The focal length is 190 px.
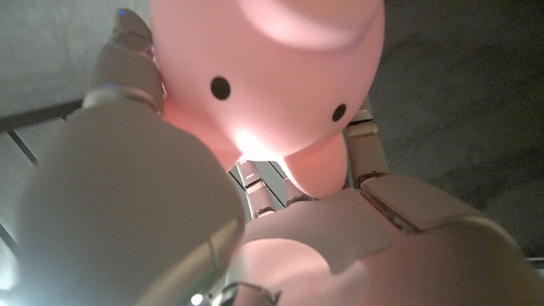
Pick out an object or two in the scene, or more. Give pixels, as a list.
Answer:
- piggy bank (272, 85)

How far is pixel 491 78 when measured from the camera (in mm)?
387

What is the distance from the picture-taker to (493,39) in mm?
364

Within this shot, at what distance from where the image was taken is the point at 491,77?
15.22 inches
